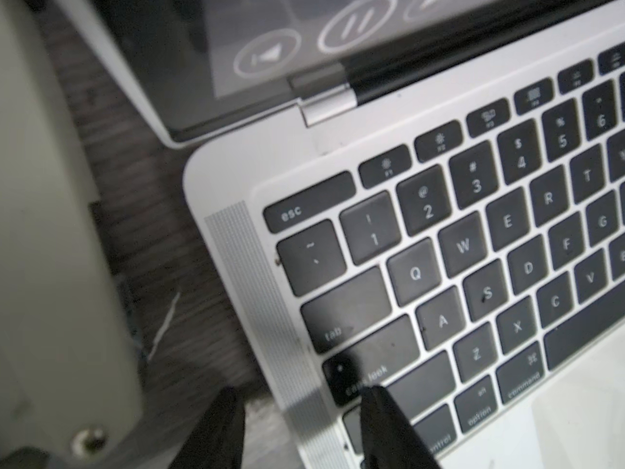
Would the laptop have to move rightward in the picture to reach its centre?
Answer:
no
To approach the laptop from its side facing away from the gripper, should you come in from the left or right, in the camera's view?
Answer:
right
